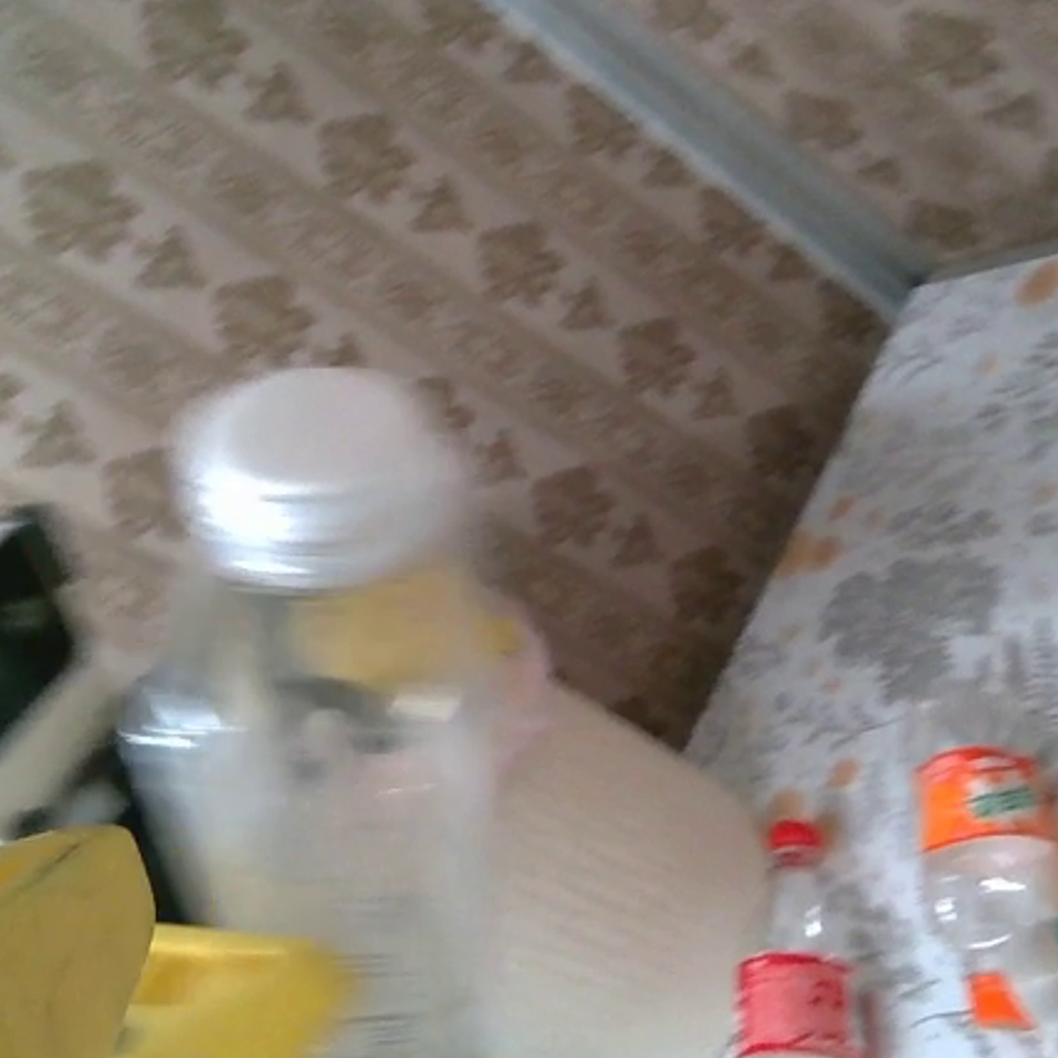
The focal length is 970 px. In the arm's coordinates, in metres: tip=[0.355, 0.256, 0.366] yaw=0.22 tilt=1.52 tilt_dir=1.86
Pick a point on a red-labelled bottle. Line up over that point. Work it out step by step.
Red-labelled bottle: at (802, 992)
Going straight down, the gripper lands: right of the picture
Gap right in the picture: about -0.229 m
Gap up in the picture: about 0.215 m
Picture right, in the arm's axes = (cos(yaw), sin(yaw)) = (cos(0.22), sin(0.22)) = (0.976, 0.218)
Picture up, in the arm's axes = (-sin(yaw), cos(yaw)) = (-0.218, 0.976)
Move = gap right * picture right + gap up * picture up = -0.229 * (0.976, 0.218) + 0.215 * (-0.218, 0.976) = (-0.270, 0.160) m
Goal = tip + move = (0.355, 0.256) + (-0.270, 0.160) = (0.085, 0.416) m
Distance to move = sqrt((-0.270)^2 + 0.160^2) = 0.314 m
Lined up to begin with (within 0.02 m)? 0.314 >= 0.02, so no
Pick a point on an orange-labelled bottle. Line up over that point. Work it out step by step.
Orange-labelled bottle: at (977, 854)
Going straight down, the gripper lands: right of the picture
Gap right in the picture: about -0.117 m
Gap up in the picture: about 0.223 m
Picture right, in the arm's axes = (cos(yaw), sin(yaw)) = (cos(0.22), sin(0.22)) = (0.976, 0.218)
Picture up, in the arm's axes = (-sin(yaw), cos(yaw)) = (-0.218, 0.976)
Move = gap right * picture right + gap up * picture up = -0.117 * (0.976, 0.218) + 0.223 * (-0.218, 0.976) = (-0.163, 0.192) m
Goal = tip + move = (0.355, 0.256) + (-0.163, 0.192) = (0.192, 0.448) m
Distance to move = sqrt((-0.163)^2 + 0.192^2) = 0.252 m
Lined up to begin with (within 0.02 m)? 0.252 >= 0.02, so no
